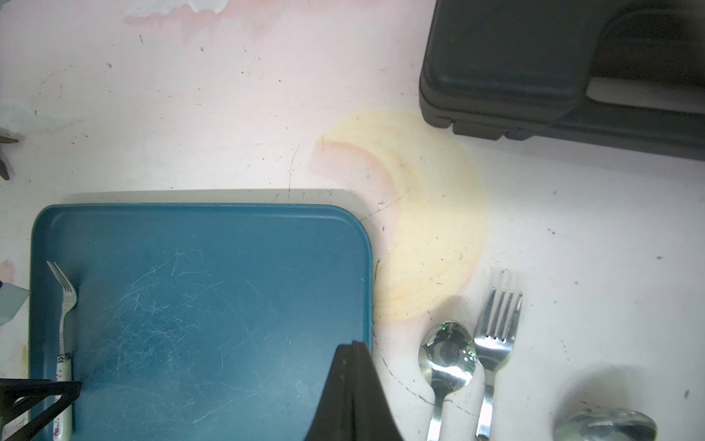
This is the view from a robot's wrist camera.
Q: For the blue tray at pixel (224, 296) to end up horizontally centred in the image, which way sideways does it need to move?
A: right
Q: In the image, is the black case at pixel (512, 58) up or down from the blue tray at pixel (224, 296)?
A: up
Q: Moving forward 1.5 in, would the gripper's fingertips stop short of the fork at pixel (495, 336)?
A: yes
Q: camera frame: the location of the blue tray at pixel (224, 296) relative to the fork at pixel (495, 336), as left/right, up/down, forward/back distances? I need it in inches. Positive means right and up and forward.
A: (-8.2, 0.3, 2.1)
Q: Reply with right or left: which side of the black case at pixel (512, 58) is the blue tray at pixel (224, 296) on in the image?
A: left
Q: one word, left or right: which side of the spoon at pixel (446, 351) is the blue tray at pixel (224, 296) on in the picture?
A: left
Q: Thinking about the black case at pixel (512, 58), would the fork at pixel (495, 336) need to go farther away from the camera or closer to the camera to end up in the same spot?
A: closer
